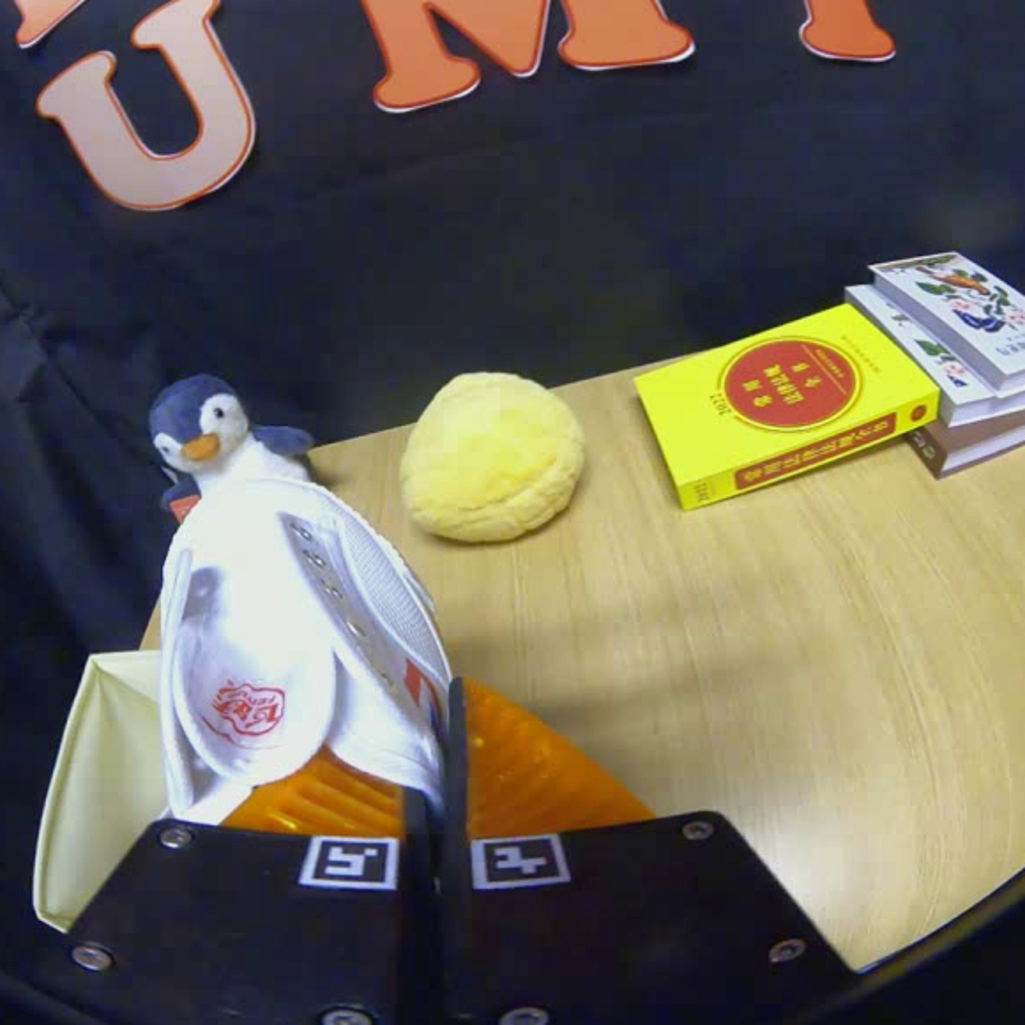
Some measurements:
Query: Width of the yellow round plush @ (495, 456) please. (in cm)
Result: ~15.4 centimeters
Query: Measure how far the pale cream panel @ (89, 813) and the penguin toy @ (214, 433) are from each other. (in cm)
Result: ~39.2 centimeters
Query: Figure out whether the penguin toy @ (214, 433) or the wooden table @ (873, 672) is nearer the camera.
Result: the wooden table
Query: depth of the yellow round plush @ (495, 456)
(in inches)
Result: ~18.0 inches
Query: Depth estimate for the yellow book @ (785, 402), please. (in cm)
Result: ~44.2 centimeters
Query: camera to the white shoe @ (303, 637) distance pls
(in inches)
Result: ~5.0 inches
